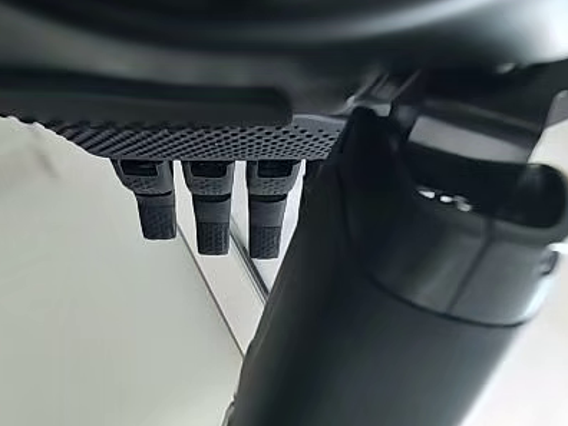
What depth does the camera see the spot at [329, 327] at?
62 millimetres.
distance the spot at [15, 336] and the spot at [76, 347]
77 millimetres.
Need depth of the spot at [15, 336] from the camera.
470 millimetres.
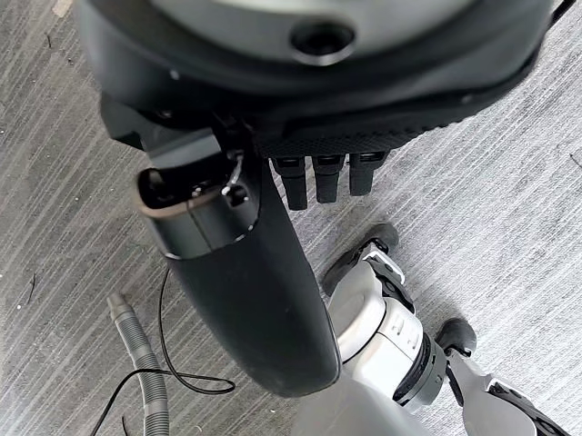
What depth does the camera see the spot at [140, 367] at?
645 millimetres.
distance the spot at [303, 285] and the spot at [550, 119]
670 millimetres.
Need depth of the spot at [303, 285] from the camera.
82 millimetres.
